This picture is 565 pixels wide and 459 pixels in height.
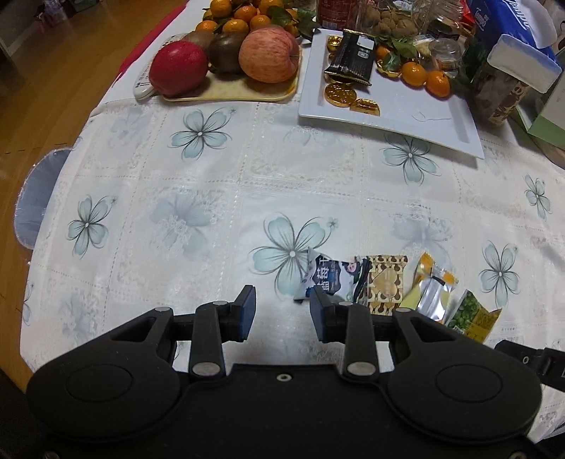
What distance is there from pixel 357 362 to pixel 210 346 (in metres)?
0.043

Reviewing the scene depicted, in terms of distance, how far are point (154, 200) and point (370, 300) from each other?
0.786ft

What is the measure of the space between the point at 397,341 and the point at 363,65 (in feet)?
1.142

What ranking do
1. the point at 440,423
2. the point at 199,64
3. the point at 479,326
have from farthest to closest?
the point at 199,64 > the point at 479,326 > the point at 440,423

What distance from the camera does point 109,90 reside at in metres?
0.331

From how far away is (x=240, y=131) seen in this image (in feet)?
0.941

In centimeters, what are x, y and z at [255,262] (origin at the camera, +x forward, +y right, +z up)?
(24.0, -2.8, -2.9)

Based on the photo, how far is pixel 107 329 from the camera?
0.216 m

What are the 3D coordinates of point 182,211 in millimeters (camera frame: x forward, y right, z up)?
(257, -106, 19)

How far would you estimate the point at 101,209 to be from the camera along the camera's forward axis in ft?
0.850

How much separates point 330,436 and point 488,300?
0.934 ft

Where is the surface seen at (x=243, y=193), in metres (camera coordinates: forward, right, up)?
(0.262, -0.043, 0.037)

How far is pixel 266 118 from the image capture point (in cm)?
29.1

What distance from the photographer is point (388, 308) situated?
0.210 meters

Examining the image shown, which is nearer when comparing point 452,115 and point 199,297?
point 199,297

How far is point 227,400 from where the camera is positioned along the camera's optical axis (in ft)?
0.164

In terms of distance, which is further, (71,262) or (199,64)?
(199,64)

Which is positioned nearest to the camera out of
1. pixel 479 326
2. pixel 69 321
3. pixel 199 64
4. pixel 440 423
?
pixel 440 423

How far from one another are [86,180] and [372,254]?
1.181 feet

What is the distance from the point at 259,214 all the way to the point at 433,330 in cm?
20.0

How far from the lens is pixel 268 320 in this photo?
0.223 metres

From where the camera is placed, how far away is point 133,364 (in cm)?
5.5

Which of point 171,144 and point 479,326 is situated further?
point 171,144
